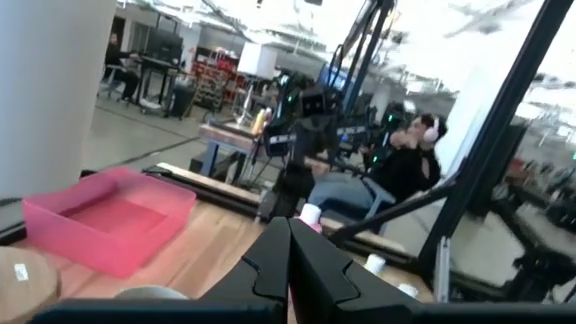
[request] From the camera's view, is it untrue that the pink bottle at x=314, y=211 is not to the left of the cup?
[reply] no
[request] Looking through the back of a transparency of this image, is the pink bottle at x=314, y=211 on the right or left of the cup?
[reply] left
[request] Comparing closeness to the camera, which of these claims is a mistake: the pink bottle at x=314, y=211 is nearer or the cup is nearer?
[reply] the pink bottle is nearer
